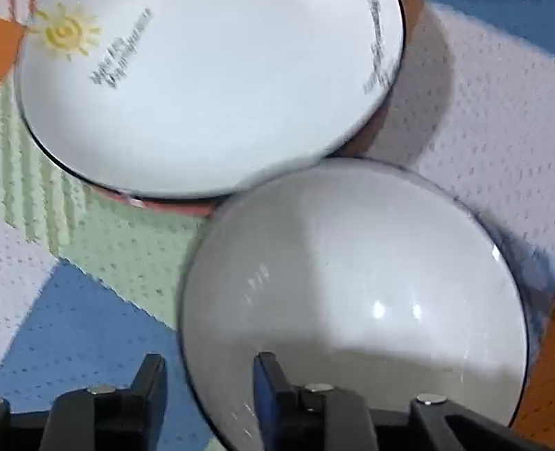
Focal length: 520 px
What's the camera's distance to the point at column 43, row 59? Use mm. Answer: 260 mm
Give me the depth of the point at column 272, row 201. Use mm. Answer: 163 mm
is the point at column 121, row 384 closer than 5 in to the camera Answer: no
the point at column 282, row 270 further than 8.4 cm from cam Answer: yes
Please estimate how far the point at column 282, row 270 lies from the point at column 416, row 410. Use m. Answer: 0.080 m
